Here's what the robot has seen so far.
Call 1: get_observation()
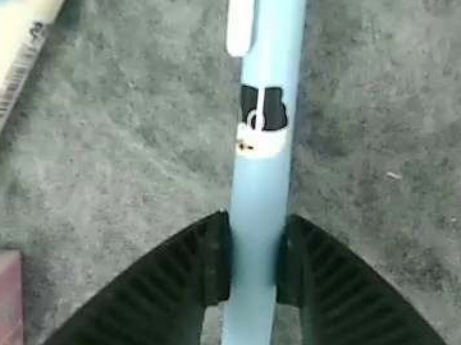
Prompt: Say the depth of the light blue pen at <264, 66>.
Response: Roughly 110mm.

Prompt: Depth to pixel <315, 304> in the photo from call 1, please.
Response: Roughly 102mm.

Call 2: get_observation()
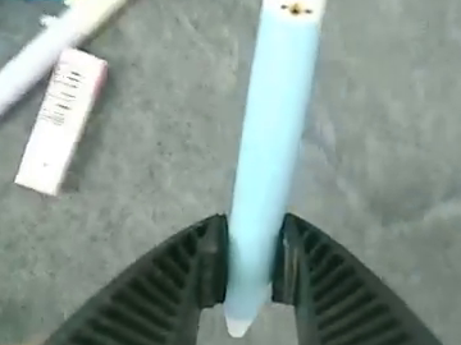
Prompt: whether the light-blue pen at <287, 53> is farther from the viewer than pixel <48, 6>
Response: No.

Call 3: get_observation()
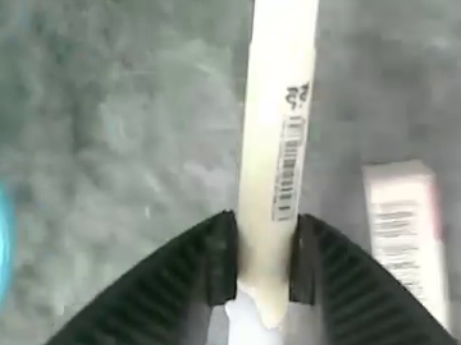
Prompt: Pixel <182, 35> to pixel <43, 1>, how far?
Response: Roughly 37mm.

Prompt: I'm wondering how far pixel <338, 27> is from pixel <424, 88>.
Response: Roughly 28mm.

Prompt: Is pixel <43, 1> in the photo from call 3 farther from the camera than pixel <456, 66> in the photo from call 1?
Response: Yes.

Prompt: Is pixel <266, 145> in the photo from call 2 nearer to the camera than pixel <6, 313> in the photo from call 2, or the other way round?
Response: Pixel <266, 145> in the photo from call 2.

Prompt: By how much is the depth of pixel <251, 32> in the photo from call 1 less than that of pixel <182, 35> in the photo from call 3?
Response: 41mm.

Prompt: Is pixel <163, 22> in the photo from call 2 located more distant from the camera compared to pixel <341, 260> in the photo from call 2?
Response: Yes.

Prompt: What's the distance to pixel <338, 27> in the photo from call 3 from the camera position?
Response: Roughly 144mm.

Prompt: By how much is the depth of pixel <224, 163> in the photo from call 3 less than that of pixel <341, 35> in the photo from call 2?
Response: 102mm.

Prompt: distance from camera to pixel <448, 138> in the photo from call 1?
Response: Roughly 125mm.

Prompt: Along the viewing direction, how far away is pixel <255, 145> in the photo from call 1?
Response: Roughly 114mm.

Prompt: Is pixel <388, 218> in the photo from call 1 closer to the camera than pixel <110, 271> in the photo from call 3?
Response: Yes.

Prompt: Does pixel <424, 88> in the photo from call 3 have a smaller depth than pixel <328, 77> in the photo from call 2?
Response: Yes.

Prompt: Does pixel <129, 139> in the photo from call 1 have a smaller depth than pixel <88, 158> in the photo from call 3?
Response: Yes.

